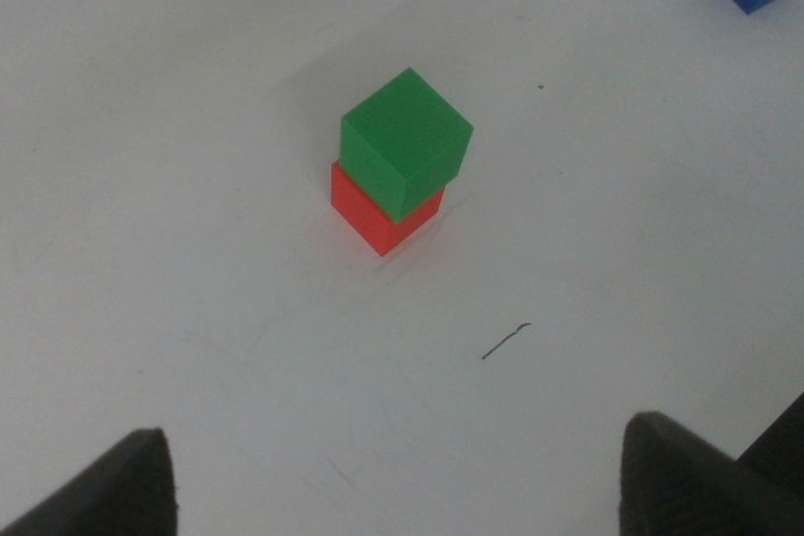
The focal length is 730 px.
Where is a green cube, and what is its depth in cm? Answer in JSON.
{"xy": [405, 130], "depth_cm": 35.8}
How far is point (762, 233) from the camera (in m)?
0.48
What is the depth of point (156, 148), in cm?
48.2
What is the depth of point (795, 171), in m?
0.50
